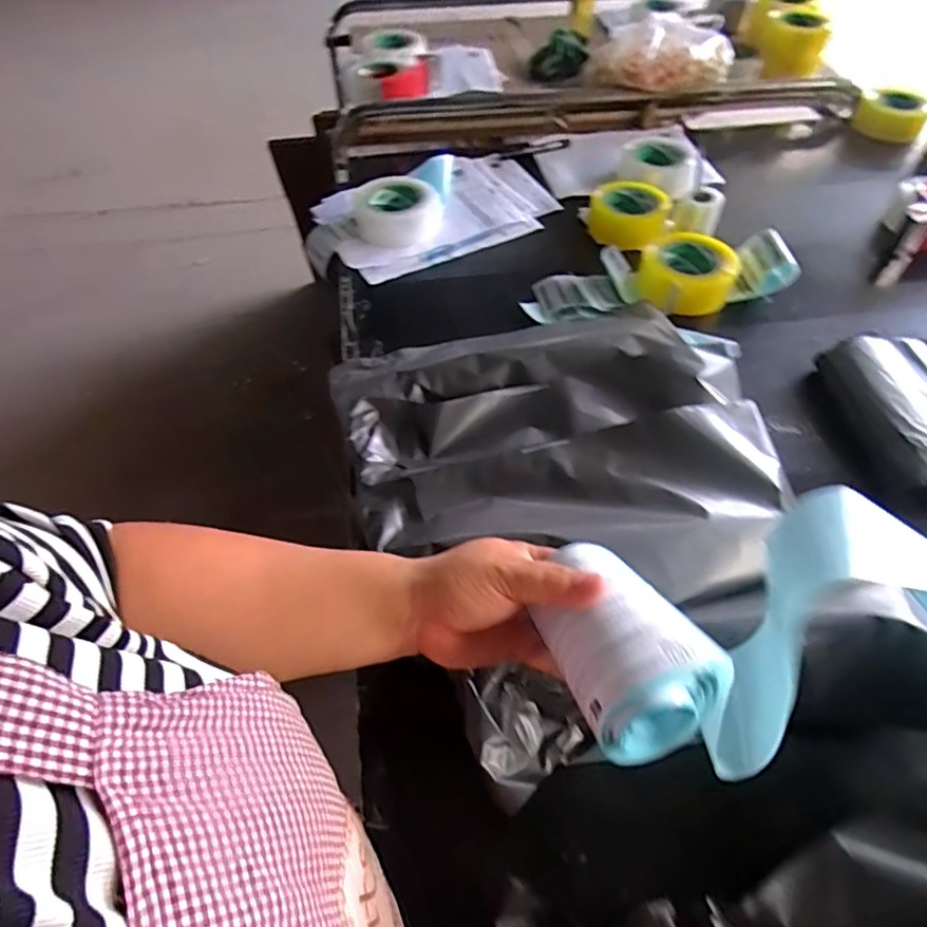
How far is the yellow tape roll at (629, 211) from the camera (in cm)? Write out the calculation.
Endpoints: (586, 215), (669, 215)
Real span ≈ 12.6 cm
Span in pixels = 669 - 586 = 83 px
Focal length ≈ 590 px
Distance = focal length · real span / span in pixels = 590 · 12.6 / 83 = 89.6 cm
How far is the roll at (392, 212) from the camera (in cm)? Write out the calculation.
Endpoints: (352, 212), (443, 212)
Real span ≈ 14.2 cm
Span in pixels = 443 - 352 = 91 px
Distance = focal length · real span / span in pixels = 590 · 14.2 / 91 = 92.1 cm
